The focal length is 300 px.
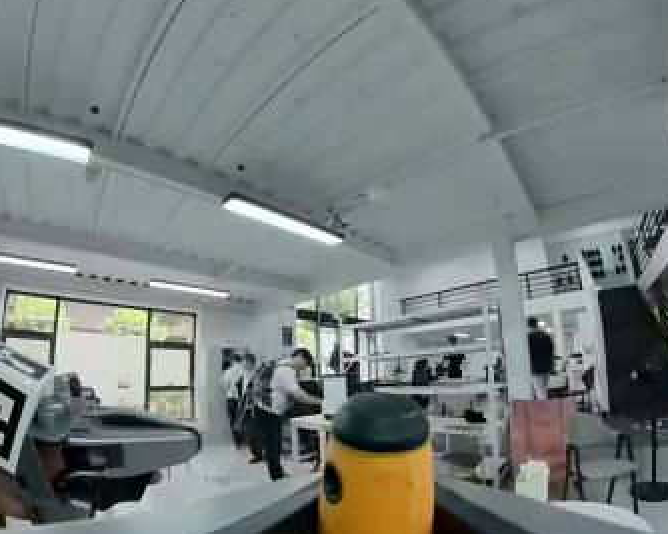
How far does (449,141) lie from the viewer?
2.29 m

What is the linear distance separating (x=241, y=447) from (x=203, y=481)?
5.660 feet

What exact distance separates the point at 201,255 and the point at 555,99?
447.0cm

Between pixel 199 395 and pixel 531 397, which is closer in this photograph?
pixel 531 397

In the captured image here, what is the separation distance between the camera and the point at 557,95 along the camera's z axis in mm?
1665

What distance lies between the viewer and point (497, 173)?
8.418 ft

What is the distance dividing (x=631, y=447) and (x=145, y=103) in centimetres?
418.9

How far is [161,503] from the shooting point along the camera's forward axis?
2.54 meters

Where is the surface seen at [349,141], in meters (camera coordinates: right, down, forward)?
(0.102, -0.988, 2.373)

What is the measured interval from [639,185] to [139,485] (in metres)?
4.02

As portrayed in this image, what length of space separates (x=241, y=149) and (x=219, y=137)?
0.672ft

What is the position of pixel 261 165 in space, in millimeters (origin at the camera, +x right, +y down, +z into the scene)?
(-631, -885, 2649)

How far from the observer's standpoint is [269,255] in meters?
4.51

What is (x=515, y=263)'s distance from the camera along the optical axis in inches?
122.08

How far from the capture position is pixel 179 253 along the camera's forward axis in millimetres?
4331

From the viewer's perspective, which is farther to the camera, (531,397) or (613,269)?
(613,269)

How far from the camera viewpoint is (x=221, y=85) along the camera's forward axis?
184.9 centimetres

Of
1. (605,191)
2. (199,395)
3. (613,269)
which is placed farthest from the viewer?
(613,269)

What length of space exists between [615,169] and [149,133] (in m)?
3.95

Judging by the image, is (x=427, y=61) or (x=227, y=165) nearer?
(x=427, y=61)

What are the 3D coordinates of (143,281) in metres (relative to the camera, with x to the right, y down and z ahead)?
(-3.593, 0.148, 5.400)

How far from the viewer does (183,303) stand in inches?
238.92

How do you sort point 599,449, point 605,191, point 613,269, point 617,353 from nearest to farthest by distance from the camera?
1. point 599,449
2. point 605,191
3. point 617,353
4. point 613,269
